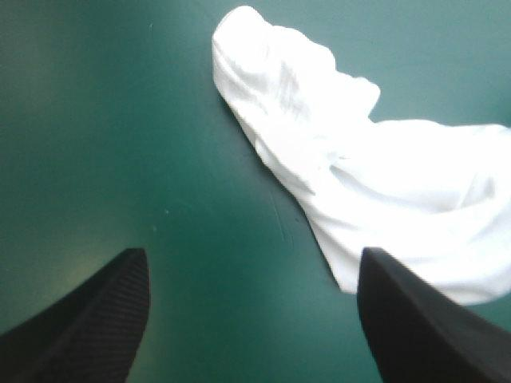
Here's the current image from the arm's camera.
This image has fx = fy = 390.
### Give the lateral move that would center the gripper on the cloth seen at column 417, row 189. In cm, please. A rough figure will do.
11 centimetres right

### In the direction the fingers point, how far is the cloth seen at column 417, row 189 ahead of the jaws, in cm? A rough figure will do.
About 14 centimetres

